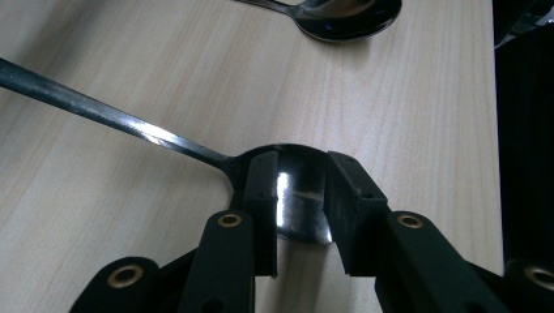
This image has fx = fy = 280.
<question>distance from camera to the spot at (420, 131)?
A: 1.4 cm
B: 13.2 cm
C: 3.0 cm
D: 6.3 cm</question>
<answer>B</answer>
<question>Estimate how far the spot at (120, 174) lies from the spot at (132, 37) in the physical scene.
A: 2.3 cm
B: 3.3 cm
C: 6.9 cm
D: 4.7 cm</question>
<answer>C</answer>
<question>Work out how far the spot at (456, 141) is from the spot at (84, 162).
A: 16.2 cm
B: 7.6 cm</question>
<answer>A</answer>
<question>I need to know which of the spot at (84, 162) and the spot at (94, 20) is farther from the camera.
A: the spot at (84, 162)
B: the spot at (94, 20)</question>
<answer>B</answer>
<question>Guess how far the spot at (120, 174) is from the lens.
A: 7.2 cm
B: 11.2 cm</question>
<answer>B</answer>
<question>Tell me the distance between the camera and the spot at (132, 37).
A: 7.7 cm
B: 13.5 cm</question>
<answer>B</answer>
<question>Estimate depth: the spot at (456, 141).
A: 60.2 cm
B: 13.1 cm
C: 28.1 cm</question>
<answer>B</answer>
